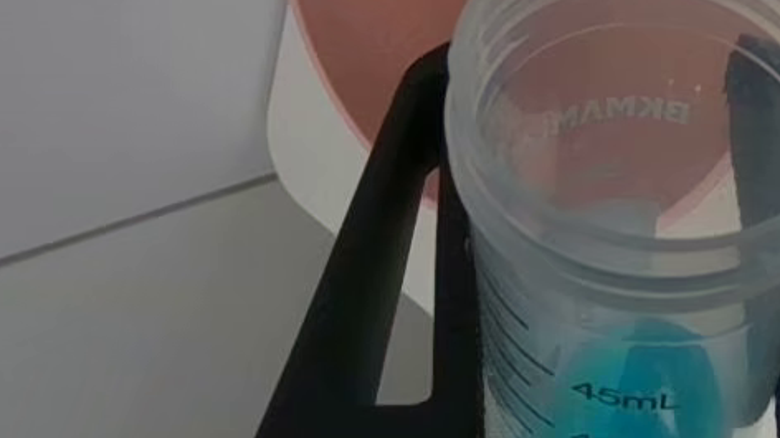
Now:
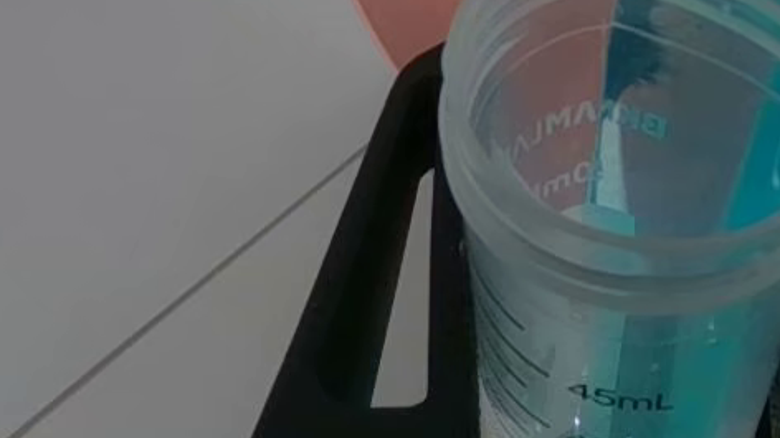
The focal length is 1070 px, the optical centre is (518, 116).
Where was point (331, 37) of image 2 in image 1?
[204, 56]
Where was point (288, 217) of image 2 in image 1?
[89, 243]
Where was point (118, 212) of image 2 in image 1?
out of view
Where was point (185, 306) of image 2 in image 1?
out of view
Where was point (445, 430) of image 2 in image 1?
on the gripper
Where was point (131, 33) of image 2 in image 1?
out of view
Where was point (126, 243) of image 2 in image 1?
out of view
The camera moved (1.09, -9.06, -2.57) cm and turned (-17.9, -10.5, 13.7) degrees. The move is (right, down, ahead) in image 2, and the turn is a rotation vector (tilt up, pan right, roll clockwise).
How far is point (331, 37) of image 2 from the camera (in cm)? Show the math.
Same point in image 1: (204, 56)
Lens distortion: small
Corrected for the turn = (204, 56) rotated by (17.9, 10.5, -13.7) degrees = (350, -229)
Parallax in y = -229 - 37 = -266 px
Pixels from centre = -229 - 116 = -345 px
Depth = (focal length * move down - pixels from centre * move ahead) / parallax = (1070 * (-9.06) - (-345) * (-2.57)) / (-266) = (-9694.2 - 886.65) / (-266) = -10580.85 / (-266) = 39.8 cm
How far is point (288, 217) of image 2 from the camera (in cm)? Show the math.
Same point in image 1: (89, 243)
Lens distortion: small
Corrected for the turn = (89, 243) rotated by (17.9, 10.5, -13.7) degrees = (304, -19)
Parallax in y = -19 - 217 = -236 px
Pixels from centre = -19 - 116 = -135 px
Depth = (focal length * move down - pixels from centre * move ahead) / parallax = (1070 * (-9.06) - (-135) * (-2.57)) / (-236) = (-9694.2 - 346.95) / (-236) = -10041.15 / (-236) = 42.5 cm
